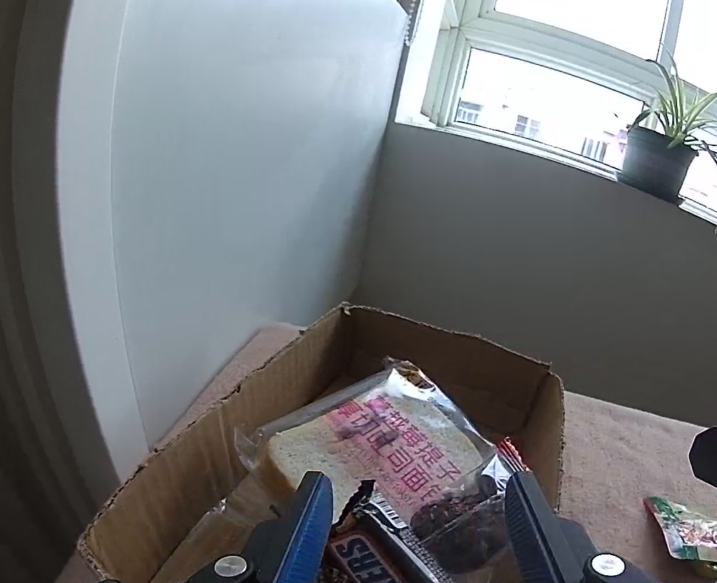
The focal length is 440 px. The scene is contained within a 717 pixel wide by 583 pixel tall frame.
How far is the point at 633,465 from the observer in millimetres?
274

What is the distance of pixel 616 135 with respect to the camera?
127.5cm

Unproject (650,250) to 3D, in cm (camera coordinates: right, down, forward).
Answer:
(52.6, -9.7, 67.4)

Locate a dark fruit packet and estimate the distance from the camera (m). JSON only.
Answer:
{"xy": [463, 526], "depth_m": 0.145}

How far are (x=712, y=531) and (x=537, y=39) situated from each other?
1.463 meters

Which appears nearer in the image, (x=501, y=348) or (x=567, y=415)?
(x=501, y=348)

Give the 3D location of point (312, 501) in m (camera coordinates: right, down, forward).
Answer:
(-0.012, 0.050, 0.098)

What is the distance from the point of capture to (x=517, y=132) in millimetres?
1382

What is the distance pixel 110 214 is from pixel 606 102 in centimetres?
155.6

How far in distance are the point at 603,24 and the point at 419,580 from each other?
1.635 metres

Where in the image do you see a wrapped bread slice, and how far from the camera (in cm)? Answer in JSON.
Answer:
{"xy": [371, 444], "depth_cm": 20.4}

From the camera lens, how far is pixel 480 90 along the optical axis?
4.475 feet

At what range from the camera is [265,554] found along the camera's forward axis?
77 millimetres

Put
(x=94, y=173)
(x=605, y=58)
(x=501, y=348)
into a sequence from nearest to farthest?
(x=94, y=173)
(x=501, y=348)
(x=605, y=58)

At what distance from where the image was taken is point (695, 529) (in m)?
0.193

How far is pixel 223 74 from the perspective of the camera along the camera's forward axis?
0.251m

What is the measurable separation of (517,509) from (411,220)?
28.19 inches

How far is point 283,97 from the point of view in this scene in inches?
13.52

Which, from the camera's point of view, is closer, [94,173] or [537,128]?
[94,173]
